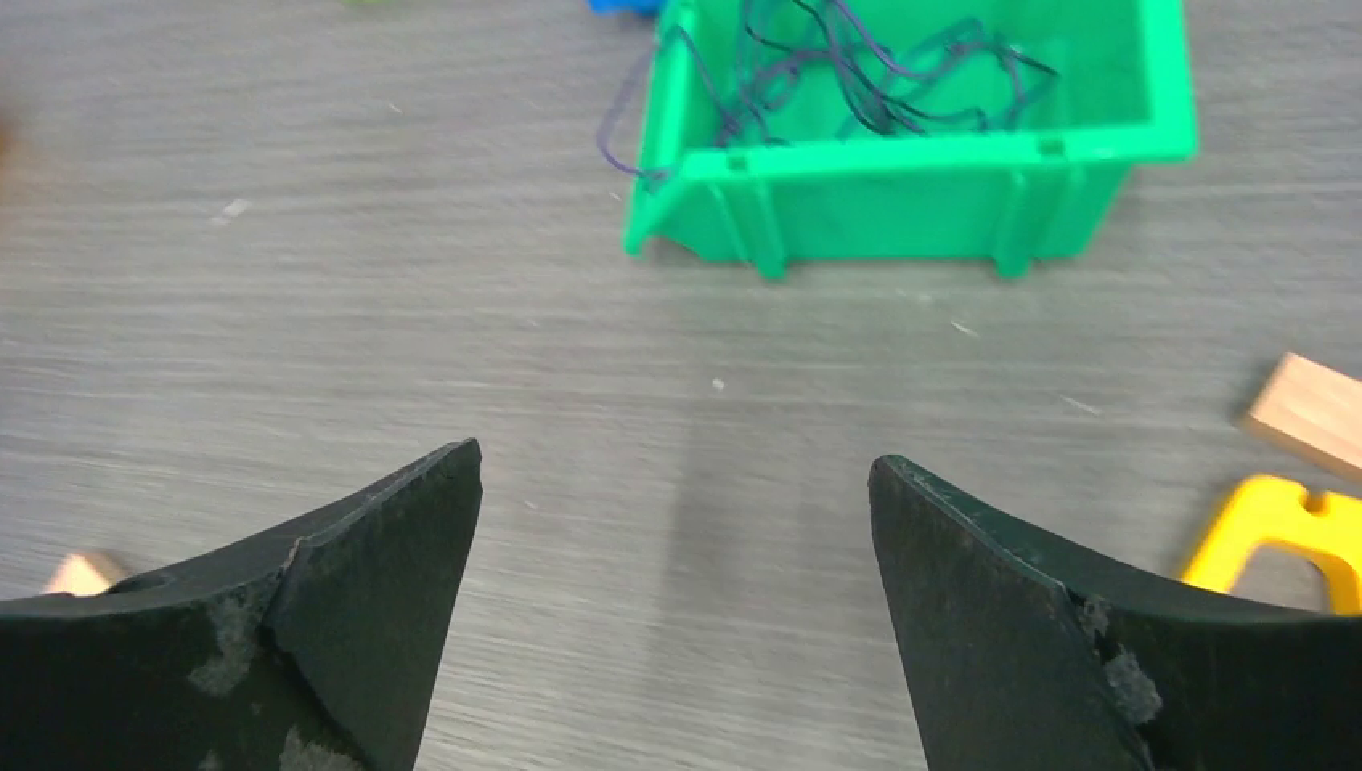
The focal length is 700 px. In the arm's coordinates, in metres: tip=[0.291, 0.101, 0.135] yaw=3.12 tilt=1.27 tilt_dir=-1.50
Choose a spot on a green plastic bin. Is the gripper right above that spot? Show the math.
Green plastic bin: at (943, 196)
Spot straight below the gripper: (769, 546)
Gap right in the image ≈ 0.070 m
Gap up in the image ≈ 0.099 m
Image right, in the arm's axes = (cos(yaw), sin(yaw)) = (cos(3.12), sin(3.12)) = (-1.000, 0.022)
Image up, in the arm's axes = (-sin(yaw), cos(yaw)) = (-0.022, -1.000)
Move = gap right × image right + gap up × image up = 0.070 × (-1.000, 0.022) + 0.099 × (-0.022, -1.000) = (-0.072, -0.097) m
Goal = tip + move = (0.291, 0.101) + (-0.072, -0.097) = (0.219, 0.004) m
Length of the move = √((-0.072)² + (-0.097)²) = 0.121 m
Lined up (within 0.02 m)? 0.121 ≥ 0.02, so no
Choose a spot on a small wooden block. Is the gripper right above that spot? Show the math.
Small wooden block: at (87, 574)
Spot straight below the gripper: (769, 546)
Gap right in the image ≈ -0.317 m
Gap up in the image ≈ -0.004 m
Image right, in the arm's axes = (cos(yaw), sin(yaw)) = (cos(3.12), sin(3.12)) = (-1.000, 0.022)
Image up, in the arm's axes = (-sin(yaw), cos(yaw)) = (-0.022, -1.000)
Move = gap right × image right + gap up × image up = -0.317 × (-1.000, 0.022) + (-0.004) × (-0.022, -1.000) = (0.317, -0.003) m
Goal = tip + move = (0.291, 0.101) + (0.317, -0.003) = (0.608, 0.098) m
Length of the move = √(0.317² + (-0.003)²) = 0.317 m
Lined up (within 0.02 m)? 0.317 ≥ 0.02, so no
